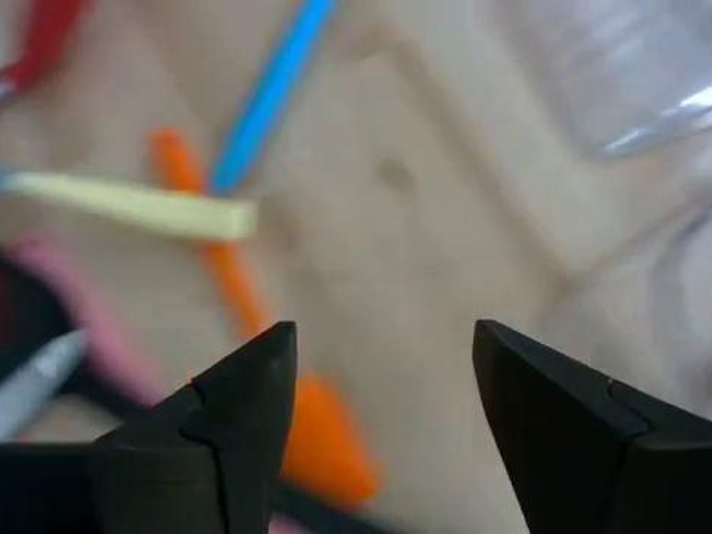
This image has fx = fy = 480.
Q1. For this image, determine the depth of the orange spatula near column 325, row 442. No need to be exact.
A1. ~224 mm

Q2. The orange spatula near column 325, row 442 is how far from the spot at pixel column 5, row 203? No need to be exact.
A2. ~202 mm

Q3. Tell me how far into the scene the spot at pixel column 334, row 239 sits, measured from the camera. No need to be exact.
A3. ~249 mm

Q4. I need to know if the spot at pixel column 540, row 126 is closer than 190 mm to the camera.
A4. no

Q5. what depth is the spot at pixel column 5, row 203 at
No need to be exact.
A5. ~242 mm

